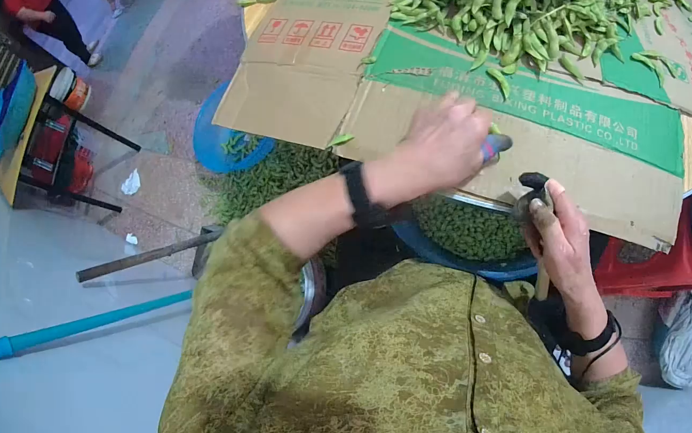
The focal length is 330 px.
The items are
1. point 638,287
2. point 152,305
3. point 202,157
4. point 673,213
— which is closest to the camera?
point 673,213

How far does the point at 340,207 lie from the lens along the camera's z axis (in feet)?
1.02

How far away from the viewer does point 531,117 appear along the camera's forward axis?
355mm

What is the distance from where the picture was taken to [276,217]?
1.057ft

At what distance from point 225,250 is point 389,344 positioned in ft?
0.57

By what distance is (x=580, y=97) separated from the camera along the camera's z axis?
1.114 ft

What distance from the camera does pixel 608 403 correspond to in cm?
23.4

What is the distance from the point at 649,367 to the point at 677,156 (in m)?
0.98

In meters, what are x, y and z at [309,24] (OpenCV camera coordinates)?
(-0.073, -0.304, 0.463)

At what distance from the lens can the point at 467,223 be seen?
0.57 meters

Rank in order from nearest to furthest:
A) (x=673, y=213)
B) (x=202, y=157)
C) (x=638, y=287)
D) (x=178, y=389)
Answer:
(x=178, y=389), (x=673, y=213), (x=638, y=287), (x=202, y=157)

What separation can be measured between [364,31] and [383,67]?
8.0 cm

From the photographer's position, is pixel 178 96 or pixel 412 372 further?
pixel 178 96

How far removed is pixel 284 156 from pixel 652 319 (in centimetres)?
154.8

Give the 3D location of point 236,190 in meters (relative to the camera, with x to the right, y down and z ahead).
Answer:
(-0.455, -0.100, 1.298)

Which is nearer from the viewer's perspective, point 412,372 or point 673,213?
point 412,372

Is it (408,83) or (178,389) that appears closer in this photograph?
(178,389)

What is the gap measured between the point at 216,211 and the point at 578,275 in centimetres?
129.6

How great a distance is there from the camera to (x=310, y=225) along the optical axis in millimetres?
314

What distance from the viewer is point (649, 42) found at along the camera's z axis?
304 mm

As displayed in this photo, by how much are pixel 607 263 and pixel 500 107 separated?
847 mm

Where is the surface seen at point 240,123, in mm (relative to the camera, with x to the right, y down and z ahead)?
(-162, -134, 457)

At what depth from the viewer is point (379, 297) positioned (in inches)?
16.42
